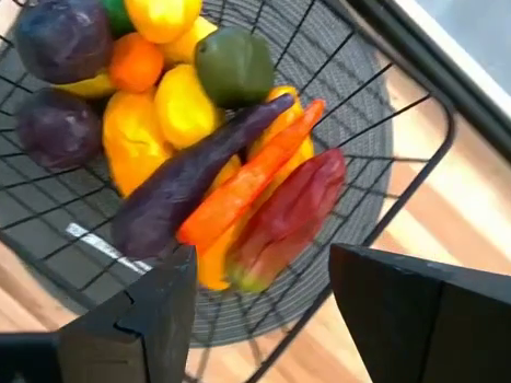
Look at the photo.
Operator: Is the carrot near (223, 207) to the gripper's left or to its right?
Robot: left
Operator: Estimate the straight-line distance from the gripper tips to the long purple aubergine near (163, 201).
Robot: ~14.0 cm
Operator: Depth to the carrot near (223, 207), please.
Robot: ~24.4 cm
